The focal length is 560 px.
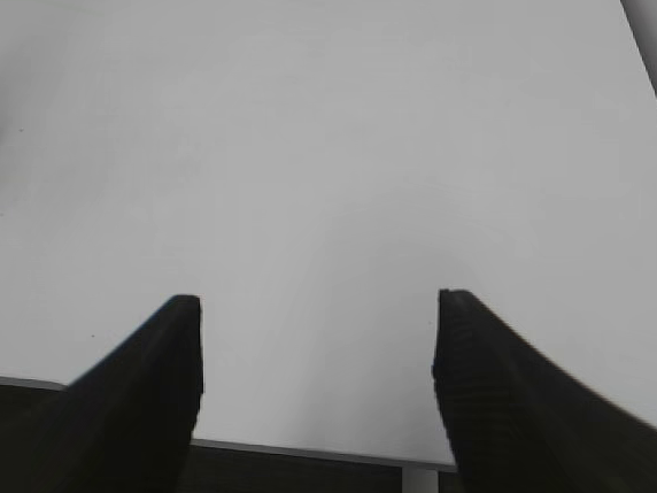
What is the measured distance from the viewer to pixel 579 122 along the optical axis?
480 millimetres

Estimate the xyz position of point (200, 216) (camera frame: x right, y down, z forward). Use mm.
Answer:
(-96, -22, 421)

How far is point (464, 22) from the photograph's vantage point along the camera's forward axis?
0.549 metres

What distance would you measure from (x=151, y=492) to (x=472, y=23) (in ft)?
1.817

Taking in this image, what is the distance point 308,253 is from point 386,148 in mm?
119

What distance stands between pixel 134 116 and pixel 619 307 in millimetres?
401

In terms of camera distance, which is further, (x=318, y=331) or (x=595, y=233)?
(x=595, y=233)

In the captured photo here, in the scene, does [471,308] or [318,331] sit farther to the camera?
[318,331]

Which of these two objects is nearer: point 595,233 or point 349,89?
point 595,233

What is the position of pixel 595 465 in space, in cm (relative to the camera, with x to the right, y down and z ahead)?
(3.0, 2.4, 6.5)

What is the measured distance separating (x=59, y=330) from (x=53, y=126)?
0.187 m

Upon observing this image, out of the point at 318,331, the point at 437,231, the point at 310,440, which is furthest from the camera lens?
the point at 437,231

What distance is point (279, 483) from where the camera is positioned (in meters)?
1.051

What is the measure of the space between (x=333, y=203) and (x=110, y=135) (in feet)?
0.640

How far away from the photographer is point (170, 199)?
1.406 feet

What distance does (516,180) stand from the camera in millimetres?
445

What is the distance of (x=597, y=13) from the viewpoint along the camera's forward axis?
562 millimetres

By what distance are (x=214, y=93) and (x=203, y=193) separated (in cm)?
11.1

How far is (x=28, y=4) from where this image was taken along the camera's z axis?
1.802 ft

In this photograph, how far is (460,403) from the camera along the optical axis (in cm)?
10.6

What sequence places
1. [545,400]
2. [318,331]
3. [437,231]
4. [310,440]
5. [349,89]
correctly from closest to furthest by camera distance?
[545,400] < [310,440] < [318,331] < [437,231] < [349,89]

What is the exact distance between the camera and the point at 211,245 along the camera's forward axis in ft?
1.338

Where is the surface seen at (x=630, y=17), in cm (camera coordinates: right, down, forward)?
(32.5, -24.7, 60.1)
